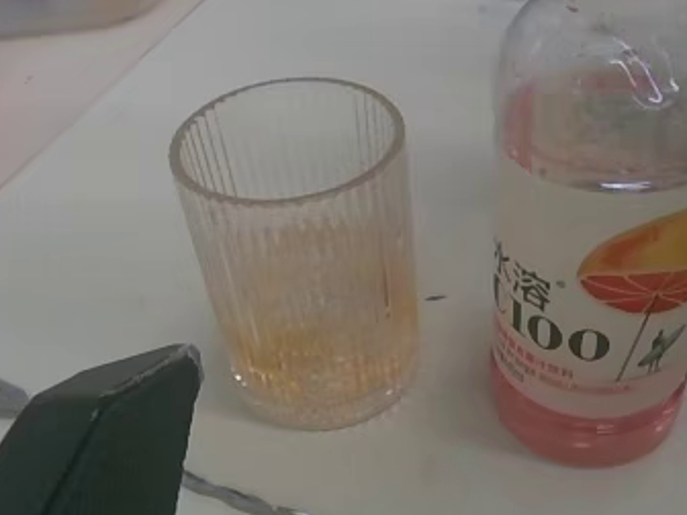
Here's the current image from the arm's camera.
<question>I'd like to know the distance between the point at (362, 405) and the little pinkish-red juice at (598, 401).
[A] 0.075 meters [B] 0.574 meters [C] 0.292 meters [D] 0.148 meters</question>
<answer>[A]</answer>
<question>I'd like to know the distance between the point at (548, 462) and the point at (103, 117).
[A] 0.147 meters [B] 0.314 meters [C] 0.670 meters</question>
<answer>[B]</answer>
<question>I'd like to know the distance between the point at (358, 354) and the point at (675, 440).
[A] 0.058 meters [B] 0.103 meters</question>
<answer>[B]</answer>
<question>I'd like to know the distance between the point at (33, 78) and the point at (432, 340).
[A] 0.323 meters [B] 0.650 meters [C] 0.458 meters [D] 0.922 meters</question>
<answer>[A]</answer>
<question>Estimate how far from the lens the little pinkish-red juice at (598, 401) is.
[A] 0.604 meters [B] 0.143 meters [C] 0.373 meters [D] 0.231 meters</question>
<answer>[D]</answer>
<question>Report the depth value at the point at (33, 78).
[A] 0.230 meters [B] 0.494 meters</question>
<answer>[B]</answer>
